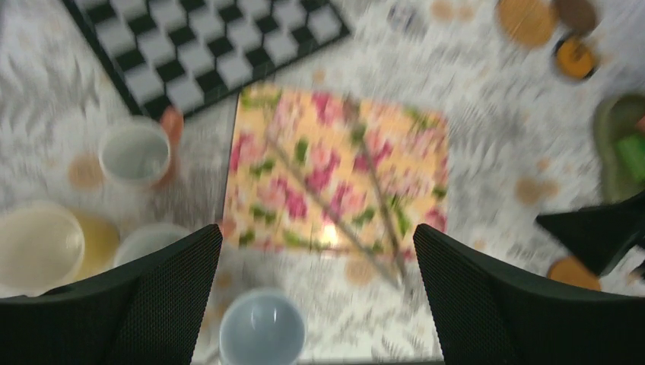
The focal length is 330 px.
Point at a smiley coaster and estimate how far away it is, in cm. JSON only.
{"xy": [576, 60], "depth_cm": 54.8}
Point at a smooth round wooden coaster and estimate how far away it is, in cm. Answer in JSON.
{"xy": [527, 17], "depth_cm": 54.3}
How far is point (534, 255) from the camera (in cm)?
48.3
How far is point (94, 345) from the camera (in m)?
0.065
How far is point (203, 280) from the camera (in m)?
0.125
